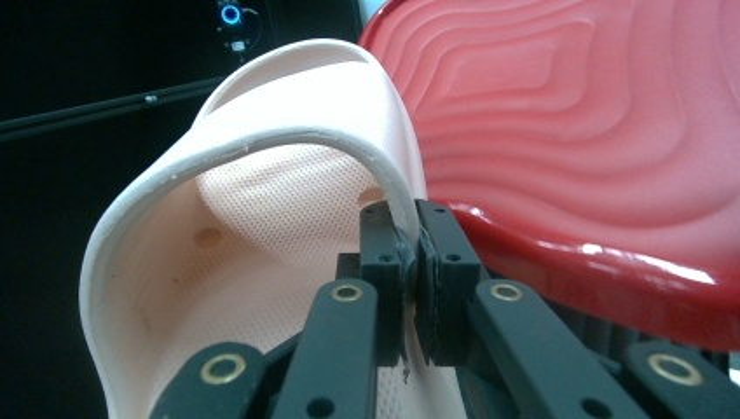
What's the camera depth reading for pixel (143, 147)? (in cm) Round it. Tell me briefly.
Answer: Pixel (143, 147) is at a depth of 105 cm.
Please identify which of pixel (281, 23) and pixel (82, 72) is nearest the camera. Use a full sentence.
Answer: Measured from the camera, the closer of pixel (281, 23) and pixel (82, 72) is pixel (82, 72).
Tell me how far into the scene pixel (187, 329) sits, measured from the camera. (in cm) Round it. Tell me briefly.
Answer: The picture puts pixel (187, 329) at a depth of 15 cm.
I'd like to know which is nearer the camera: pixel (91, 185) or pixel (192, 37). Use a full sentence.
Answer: In the depth comparison of pixel (91, 185) and pixel (192, 37), the closer one is pixel (91, 185).
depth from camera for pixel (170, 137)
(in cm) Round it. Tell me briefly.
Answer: Pixel (170, 137) lies at roughly 110 cm from the camera.
